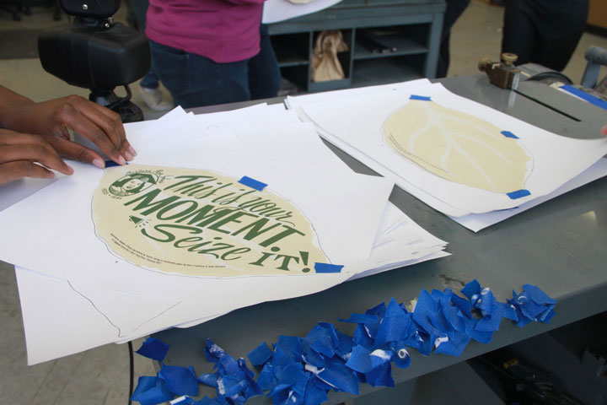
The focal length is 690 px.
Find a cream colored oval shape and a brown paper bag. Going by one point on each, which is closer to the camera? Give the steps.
Cream colored oval shape: at (201, 224), depth ≈ 86.9 cm
Brown paper bag: at (328, 56), depth ≈ 272.9 cm
Depths: 86.9 < 272.9
Answer: cream colored oval shape
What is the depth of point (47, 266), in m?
0.808
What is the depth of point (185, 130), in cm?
106.1
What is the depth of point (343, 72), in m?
2.782
